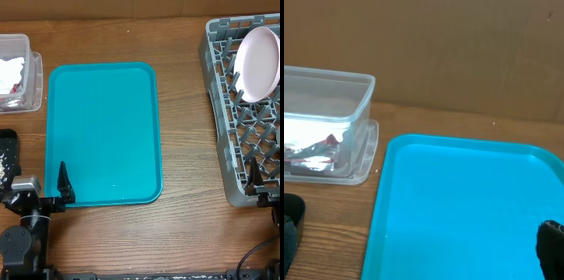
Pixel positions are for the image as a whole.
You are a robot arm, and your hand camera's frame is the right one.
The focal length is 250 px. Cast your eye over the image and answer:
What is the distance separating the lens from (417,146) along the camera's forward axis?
45.7cm

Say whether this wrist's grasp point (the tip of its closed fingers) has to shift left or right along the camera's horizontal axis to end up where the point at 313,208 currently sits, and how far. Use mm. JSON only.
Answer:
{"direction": "left", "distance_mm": 134}

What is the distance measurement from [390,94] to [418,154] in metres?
0.235

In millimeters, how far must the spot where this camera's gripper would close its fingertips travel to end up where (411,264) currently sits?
190

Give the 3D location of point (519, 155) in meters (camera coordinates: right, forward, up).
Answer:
(0.177, 0.473, -0.028)

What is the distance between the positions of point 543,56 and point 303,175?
1.756 ft

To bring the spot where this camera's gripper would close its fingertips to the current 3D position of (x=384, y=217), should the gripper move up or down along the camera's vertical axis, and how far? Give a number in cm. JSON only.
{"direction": "down", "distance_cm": 6.0}

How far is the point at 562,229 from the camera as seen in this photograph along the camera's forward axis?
83 mm

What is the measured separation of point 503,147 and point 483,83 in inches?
7.52

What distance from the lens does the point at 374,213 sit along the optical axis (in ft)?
0.953

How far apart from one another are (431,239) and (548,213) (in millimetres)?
175

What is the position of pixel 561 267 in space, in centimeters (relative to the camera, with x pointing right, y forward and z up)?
(4.5, 8.2, -4.1)

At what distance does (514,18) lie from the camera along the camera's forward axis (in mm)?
522

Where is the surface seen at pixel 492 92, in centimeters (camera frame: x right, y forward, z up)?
(16.3, 60.3, 11.4)

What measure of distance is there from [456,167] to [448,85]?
25.1 cm

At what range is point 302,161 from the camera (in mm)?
336

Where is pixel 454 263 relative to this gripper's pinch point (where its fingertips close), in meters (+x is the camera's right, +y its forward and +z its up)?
(0.035, 0.172, -0.096)

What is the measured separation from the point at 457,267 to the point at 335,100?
357mm

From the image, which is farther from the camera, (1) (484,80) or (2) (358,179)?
(1) (484,80)

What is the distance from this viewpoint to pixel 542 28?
53.1 cm

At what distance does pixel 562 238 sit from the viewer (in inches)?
3.19

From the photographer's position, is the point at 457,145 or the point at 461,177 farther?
the point at 457,145

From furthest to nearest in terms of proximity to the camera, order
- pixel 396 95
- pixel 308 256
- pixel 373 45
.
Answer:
pixel 396 95 → pixel 373 45 → pixel 308 256

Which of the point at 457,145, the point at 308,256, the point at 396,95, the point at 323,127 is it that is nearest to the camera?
the point at 308,256

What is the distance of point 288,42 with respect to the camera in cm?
56.4

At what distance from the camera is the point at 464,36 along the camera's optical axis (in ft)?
1.781
